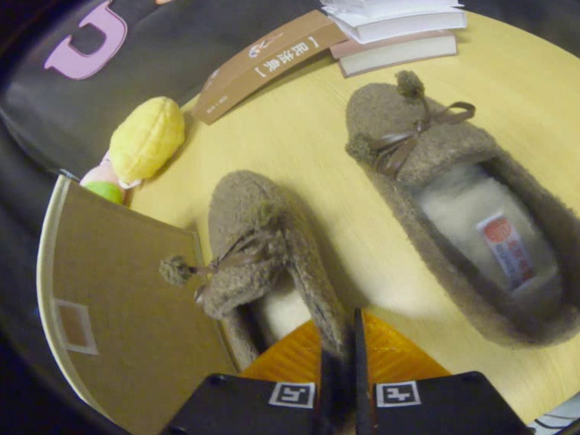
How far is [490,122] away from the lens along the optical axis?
16.7 cm

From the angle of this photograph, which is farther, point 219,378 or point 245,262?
point 245,262

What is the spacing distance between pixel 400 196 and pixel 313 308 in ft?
0.26

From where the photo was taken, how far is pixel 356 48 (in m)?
0.25

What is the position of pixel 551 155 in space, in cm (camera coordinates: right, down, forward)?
(22.8, -6.9, 12.5)

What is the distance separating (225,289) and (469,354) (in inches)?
6.88

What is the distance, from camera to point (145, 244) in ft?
0.67

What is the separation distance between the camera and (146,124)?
1.108ft

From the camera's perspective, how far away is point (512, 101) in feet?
0.51

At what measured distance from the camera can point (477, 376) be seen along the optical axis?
0.05m

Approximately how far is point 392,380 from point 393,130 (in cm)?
14.2

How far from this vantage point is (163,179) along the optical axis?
41.3 cm

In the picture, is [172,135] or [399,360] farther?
[172,135]

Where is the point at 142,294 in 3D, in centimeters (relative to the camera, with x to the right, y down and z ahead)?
(-12.2, 6.7, 16.6)

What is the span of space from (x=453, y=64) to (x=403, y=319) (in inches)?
13.32

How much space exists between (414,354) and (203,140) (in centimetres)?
42.3

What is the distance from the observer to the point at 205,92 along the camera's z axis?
0.39m

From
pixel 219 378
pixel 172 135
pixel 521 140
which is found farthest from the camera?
pixel 172 135

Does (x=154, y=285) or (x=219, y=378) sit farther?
(x=154, y=285)

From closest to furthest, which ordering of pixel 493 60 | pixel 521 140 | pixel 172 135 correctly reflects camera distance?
pixel 521 140, pixel 493 60, pixel 172 135

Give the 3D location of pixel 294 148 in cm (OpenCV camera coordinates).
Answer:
(0.2, -9.0, 27.7)

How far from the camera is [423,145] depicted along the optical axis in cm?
10.7

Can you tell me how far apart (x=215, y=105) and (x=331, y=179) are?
0.27 metres
